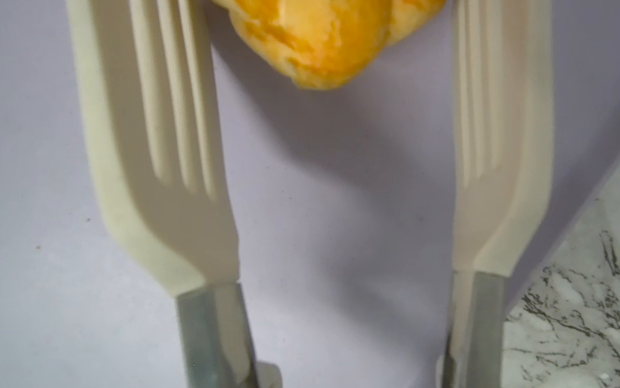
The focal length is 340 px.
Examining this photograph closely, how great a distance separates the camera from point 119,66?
0.070 m

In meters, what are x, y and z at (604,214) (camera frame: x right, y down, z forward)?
(0.125, 0.008, 0.126)

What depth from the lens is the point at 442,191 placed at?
123 millimetres

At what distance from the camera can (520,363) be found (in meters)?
0.137

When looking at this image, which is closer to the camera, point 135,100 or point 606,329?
point 135,100

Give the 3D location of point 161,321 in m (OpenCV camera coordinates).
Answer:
(-0.053, 0.044, 0.133)

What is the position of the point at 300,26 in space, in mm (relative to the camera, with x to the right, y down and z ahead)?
(-1, -35, 78)

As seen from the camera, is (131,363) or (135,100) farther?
(131,363)

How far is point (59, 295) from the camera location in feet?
0.436

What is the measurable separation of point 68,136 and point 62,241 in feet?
0.111

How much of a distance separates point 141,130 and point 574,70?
14.3 cm

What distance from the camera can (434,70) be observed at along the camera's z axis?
0.117 metres

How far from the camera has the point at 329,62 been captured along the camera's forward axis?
0.264 feet

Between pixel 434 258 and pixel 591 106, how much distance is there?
8.2cm

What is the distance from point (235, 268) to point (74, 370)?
9.9cm

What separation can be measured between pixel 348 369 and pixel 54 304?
0.109 m

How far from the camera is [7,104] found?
124 millimetres

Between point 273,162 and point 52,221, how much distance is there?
0.252 feet

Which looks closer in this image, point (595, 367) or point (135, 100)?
point (135, 100)

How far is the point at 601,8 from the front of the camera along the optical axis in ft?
0.369

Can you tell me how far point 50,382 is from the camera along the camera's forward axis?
0.453ft
